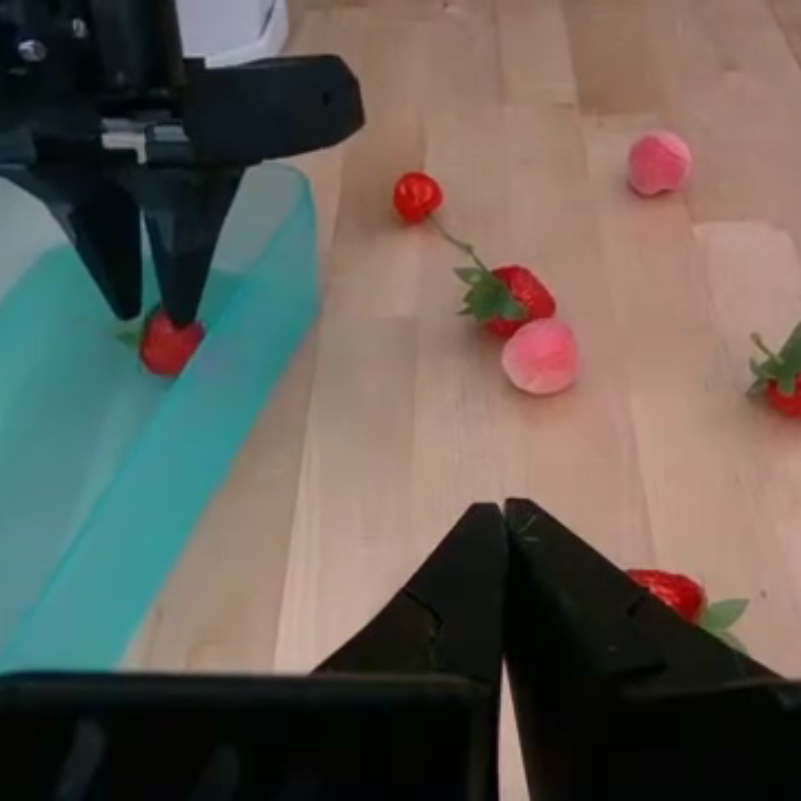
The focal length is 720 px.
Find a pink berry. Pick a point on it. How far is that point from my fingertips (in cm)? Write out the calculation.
Where the fingertips would meet: at (502, 534), depth: about 11.0 cm
Pink berry: at (541, 348), depth: about 30.3 cm
Forward = object depth - fingertip depth = 30.3 - 11.0 = 19.3 cm
Right of the fingertips: about 3.4 cm
Down from the fingertips: about -4.4 cm
Distance = sqrt(forward^2 + right^2 + down^2) = sqrt(19.3^2 + 3.4^2 + (-4.4)^2) = 20.1 cm
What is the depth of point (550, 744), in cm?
7.5
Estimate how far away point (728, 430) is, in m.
0.303
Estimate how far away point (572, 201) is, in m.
0.394
